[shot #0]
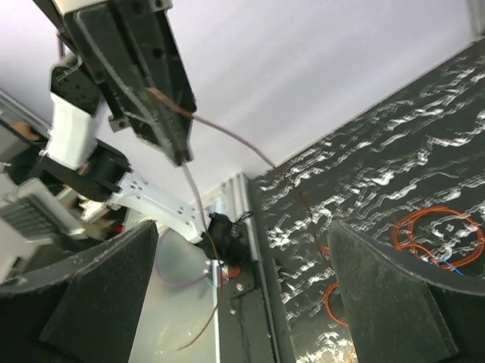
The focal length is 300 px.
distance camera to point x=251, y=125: 852mm
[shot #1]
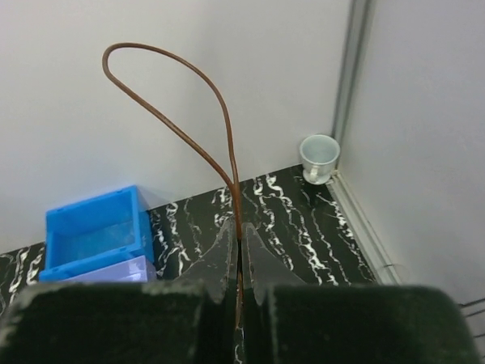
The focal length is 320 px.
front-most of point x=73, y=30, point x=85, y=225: Point x=73, y=30
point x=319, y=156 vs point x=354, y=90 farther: Point x=319, y=156
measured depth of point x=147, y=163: 664mm
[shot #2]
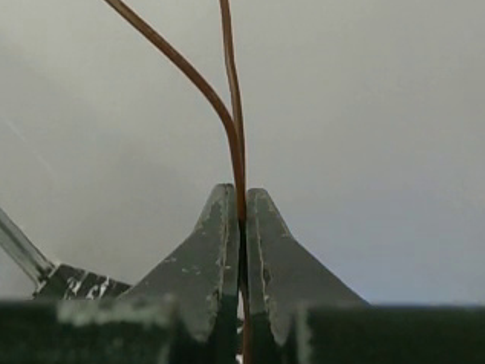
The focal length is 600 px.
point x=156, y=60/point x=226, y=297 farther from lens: Point x=156, y=60
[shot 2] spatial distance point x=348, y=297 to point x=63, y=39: 468mm
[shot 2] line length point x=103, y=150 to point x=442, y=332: 600mm
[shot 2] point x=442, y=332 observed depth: 34mm
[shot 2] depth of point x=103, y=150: 612mm
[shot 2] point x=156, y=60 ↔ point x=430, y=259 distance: 270mm
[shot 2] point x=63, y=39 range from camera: 499mm
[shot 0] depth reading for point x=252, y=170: 953mm
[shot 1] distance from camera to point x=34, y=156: 567mm
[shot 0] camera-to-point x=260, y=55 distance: 728mm
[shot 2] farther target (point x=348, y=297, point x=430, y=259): Point x=430, y=259
